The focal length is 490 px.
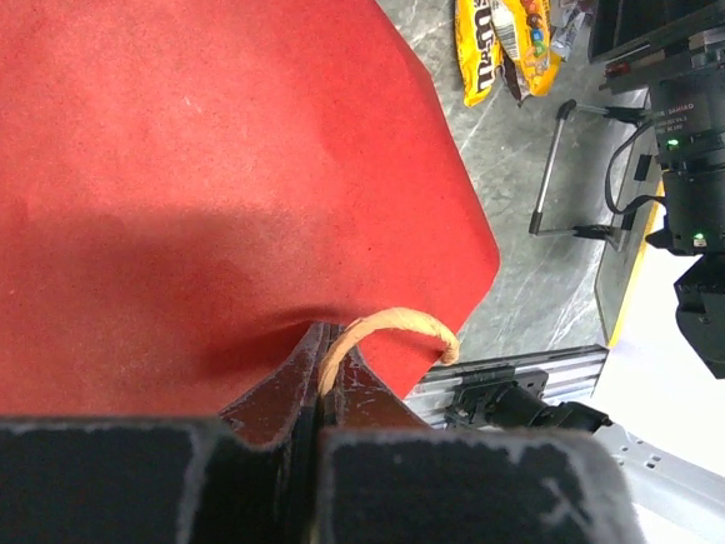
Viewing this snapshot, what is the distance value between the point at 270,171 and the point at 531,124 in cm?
44.8

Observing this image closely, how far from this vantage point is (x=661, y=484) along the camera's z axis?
0.46 m

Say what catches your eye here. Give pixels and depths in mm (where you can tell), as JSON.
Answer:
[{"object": "bag", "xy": [179, 135], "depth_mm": 125}, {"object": "string handle", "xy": [391, 318]}]

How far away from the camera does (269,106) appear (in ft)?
0.44

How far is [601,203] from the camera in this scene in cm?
66.0

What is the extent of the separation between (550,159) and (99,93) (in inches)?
20.64

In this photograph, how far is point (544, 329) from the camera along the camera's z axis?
0.69 meters

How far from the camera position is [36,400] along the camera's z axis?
119mm

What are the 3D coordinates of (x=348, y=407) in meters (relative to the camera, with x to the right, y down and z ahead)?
(-0.003, 0.024, 0.087)

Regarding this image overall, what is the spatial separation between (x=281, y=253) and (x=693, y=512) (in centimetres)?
48.8

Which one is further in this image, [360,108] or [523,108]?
[523,108]

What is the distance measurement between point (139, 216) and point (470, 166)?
1.326ft

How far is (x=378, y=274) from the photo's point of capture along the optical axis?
160 mm

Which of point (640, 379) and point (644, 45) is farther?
point (640, 379)

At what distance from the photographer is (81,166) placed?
0.12 metres

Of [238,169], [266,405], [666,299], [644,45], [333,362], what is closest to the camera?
[266,405]

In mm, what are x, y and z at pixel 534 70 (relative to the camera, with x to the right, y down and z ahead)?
(144, -169, 411)

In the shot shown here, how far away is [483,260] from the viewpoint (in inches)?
7.09
